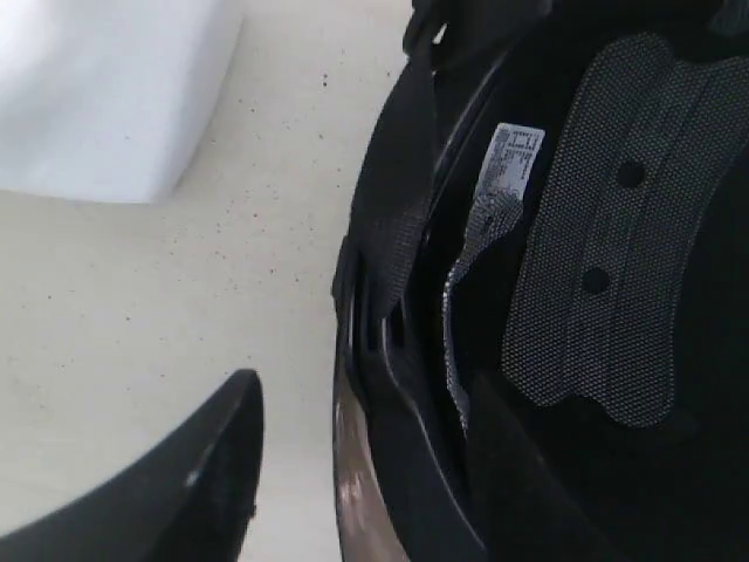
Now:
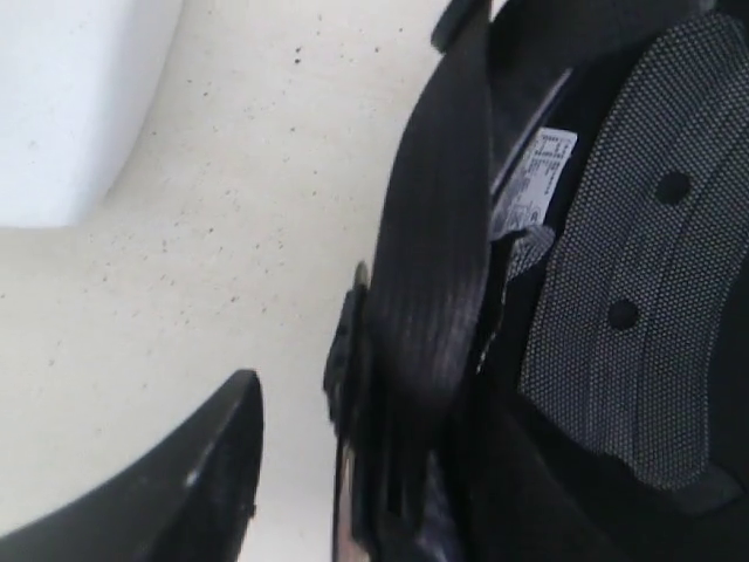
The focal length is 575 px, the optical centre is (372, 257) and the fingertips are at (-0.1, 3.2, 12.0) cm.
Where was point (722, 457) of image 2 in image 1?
[685, 401]
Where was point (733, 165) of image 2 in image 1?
[678, 153]
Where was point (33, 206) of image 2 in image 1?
[122, 185]
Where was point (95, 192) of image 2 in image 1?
[168, 178]
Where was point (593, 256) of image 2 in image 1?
[566, 231]
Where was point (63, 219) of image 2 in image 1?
[143, 197]
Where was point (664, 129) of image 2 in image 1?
[615, 125]
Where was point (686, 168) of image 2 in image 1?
[639, 157]
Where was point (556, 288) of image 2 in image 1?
[535, 256]
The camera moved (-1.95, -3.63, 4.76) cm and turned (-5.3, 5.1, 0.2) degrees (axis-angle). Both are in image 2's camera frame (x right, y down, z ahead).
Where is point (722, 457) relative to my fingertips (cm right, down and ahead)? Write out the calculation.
Match in image 1: (685, 401)
Lens distortion: small
With the camera's turn undone = (685, 401) rotated by (5.3, -5.1, -0.2) degrees = (617, 340)
Shift in y = 340 - 457 = -117 px
Pixels from centre = 340 - 257 = 83 px
Depth = (focal length · move down - pixels from centre · move ahead) / shift = (575 · (-3.63) - 83 · 4.76) / (-117) = (-2087.25 - 395.08) / (-117) = -2482.33 / (-117) = 21.2 cm
Right of the camera ≈ 12.7 cm
Down from the camera ≈ 7.3 cm
Offset = (right, down, depth) - fingertips = (12.7, 7.3, 21.2) - (-0.1, 3.2, 12.0) = (12.8, 4.1, 9.2) cm
Between the fingers? no
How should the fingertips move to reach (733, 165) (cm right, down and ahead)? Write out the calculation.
Match in image 1: (678, 153)
Lens distortion: small
With the camera's turn undone = (678, 153) rotated by (5.3, -5.1, -0.2) degrees = (620, 102)
Shift in x = 620 - 733 = -113 px
Pixels from centre = 620 - 372 = 248 px
Depth = (focal length · move right - pixels from centre · move ahead) / shift = (575 · (-1.95) - 248 · 4.76) / (-113) = (-1121.25 - 1180.48) / (-113) = -2301.73 / (-113) = 20.4 cm
Right of the camera ≈ 12.6 cm
Down from the camera ≈ -3.2 cm
Offset = (right, down, depth) - fingertips = (12.6, -3.2, 20.4) - (-0.1, 3.2, 12.0) = (12.7, -6.4, 8.4) cm
Between the fingers? no
